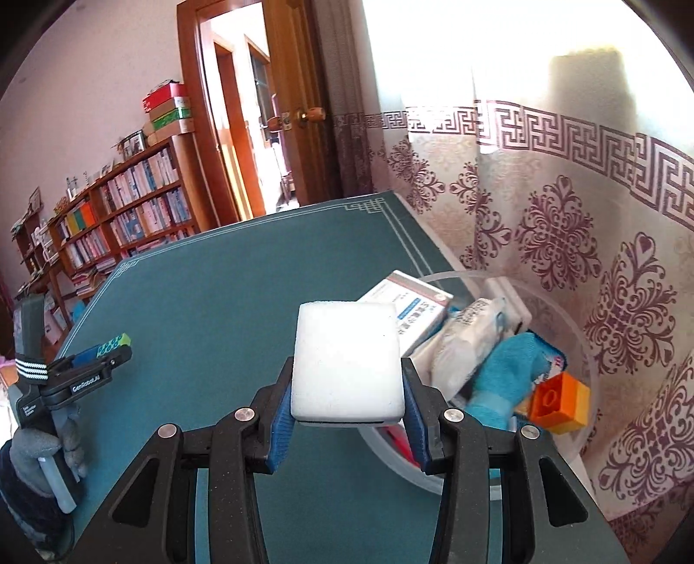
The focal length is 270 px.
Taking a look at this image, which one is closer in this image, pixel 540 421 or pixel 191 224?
pixel 540 421

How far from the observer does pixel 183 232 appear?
54.50 inches

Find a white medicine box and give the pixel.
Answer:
(412, 303)

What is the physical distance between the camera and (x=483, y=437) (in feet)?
0.208

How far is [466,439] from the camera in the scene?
2.52 inches

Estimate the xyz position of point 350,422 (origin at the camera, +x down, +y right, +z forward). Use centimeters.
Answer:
(4.8, 0.1, 9.2)

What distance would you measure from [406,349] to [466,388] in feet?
0.189

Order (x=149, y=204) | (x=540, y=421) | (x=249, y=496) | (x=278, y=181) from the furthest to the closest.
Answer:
(x=278, y=181)
(x=149, y=204)
(x=540, y=421)
(x=249, y=496)

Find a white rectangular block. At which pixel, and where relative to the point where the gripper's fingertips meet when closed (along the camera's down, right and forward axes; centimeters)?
[344, 347], offset (-1.5, -0.2, -2.3)

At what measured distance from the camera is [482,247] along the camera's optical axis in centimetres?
27.8

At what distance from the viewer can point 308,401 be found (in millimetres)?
93

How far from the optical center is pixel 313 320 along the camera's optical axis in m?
0.114

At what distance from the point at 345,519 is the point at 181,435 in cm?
14.4

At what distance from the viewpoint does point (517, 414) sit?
156 mm

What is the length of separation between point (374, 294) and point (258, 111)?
3.296 meters

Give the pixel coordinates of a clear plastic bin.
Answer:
(433, 482)

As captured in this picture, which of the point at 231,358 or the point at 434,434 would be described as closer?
the point at 434,434

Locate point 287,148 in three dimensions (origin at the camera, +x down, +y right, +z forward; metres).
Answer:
(-0.432, -0.179, 0.696)

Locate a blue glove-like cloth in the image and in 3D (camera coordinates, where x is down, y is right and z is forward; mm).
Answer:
(507, 377), at (56, 107, 149)

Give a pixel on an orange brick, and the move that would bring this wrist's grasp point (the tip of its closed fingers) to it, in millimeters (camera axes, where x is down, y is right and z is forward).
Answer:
[564, 401], offset (35, 143, -6)

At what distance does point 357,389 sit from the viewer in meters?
0.096

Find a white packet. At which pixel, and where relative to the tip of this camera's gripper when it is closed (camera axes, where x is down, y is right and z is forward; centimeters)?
(469, 342), offset (-0.3, 8.3, 4.1)

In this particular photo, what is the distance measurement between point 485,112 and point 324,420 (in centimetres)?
28.0
